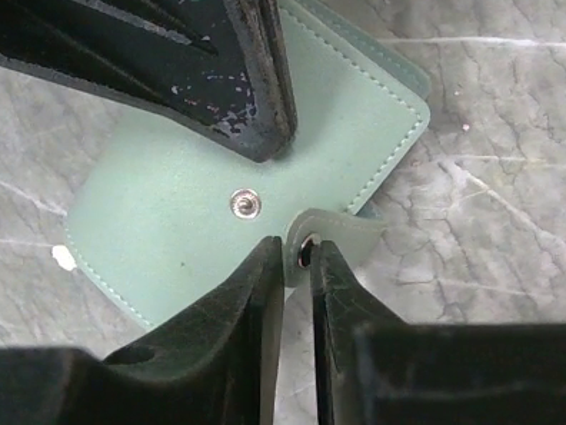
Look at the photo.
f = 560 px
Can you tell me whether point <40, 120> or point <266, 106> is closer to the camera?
point <266, 106>
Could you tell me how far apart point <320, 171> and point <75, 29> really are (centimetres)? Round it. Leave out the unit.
7
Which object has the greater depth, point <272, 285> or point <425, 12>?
point <425, 12>
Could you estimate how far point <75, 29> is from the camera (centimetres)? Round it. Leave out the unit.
12
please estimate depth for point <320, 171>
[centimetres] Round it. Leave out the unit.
15
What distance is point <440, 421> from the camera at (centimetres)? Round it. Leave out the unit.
3
